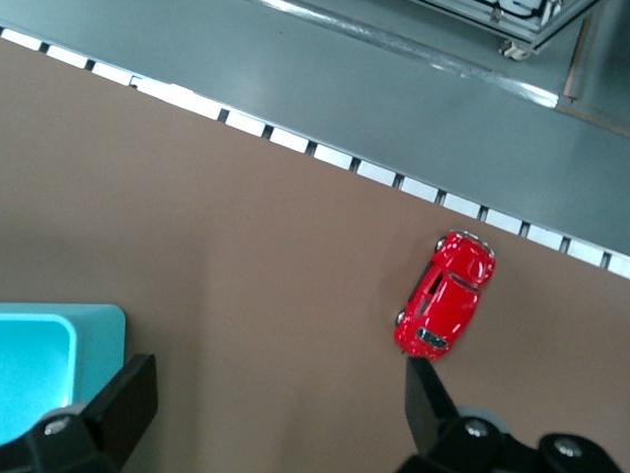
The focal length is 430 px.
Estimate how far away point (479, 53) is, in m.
1.156
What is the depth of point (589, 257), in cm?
36.9
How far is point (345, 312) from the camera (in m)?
0.352
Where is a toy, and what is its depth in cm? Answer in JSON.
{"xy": [445, 293], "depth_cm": 32.2}
